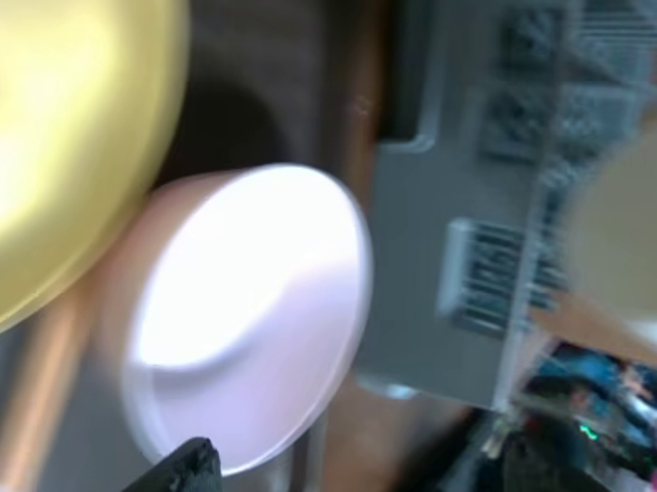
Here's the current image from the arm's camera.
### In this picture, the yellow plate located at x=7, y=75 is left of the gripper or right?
Left.

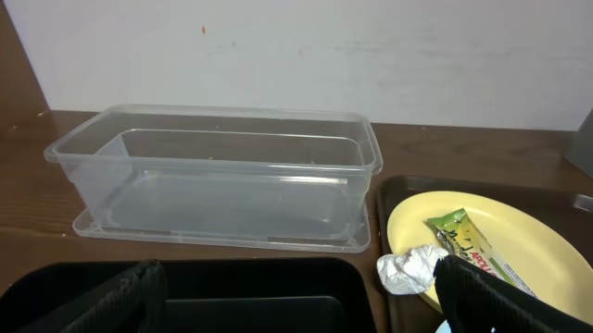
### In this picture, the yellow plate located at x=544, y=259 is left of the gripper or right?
Right.

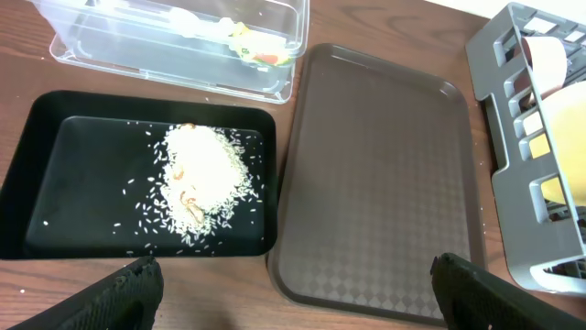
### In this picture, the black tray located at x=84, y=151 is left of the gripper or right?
Left.

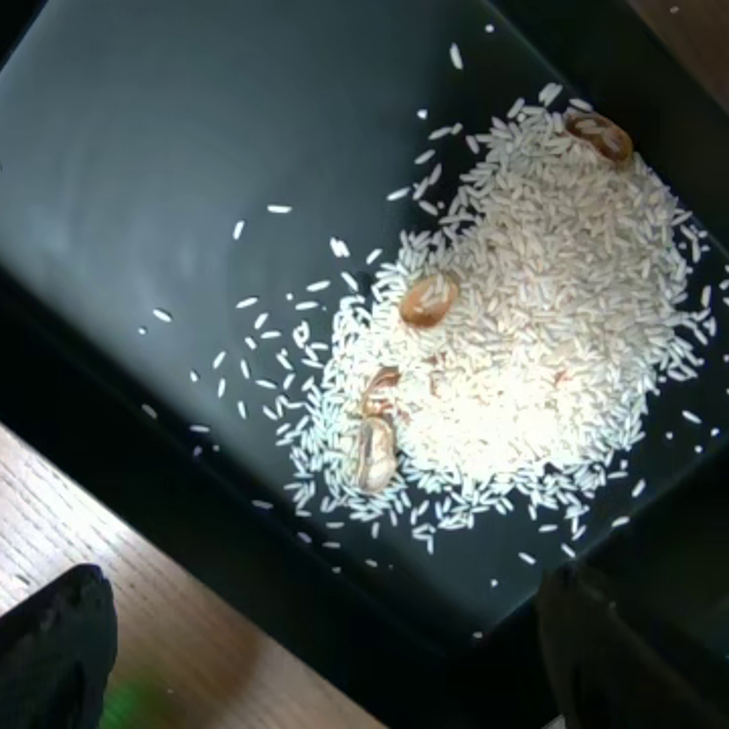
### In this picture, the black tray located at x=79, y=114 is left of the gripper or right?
Left.

